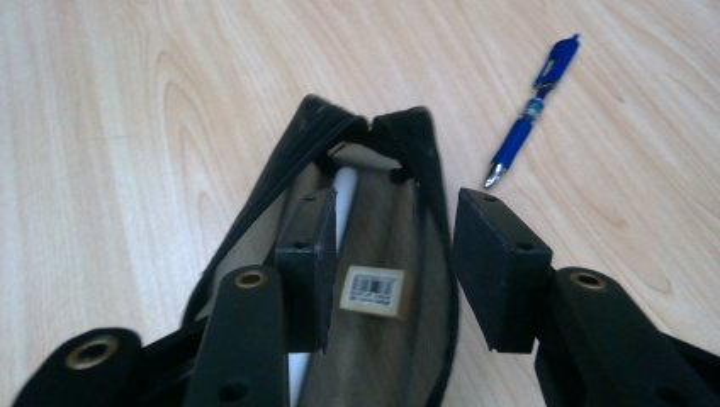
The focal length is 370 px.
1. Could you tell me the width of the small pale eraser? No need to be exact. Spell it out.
Two centimetres
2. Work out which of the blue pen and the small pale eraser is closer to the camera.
The small pale eraser
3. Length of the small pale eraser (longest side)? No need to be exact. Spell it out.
Three centimetres
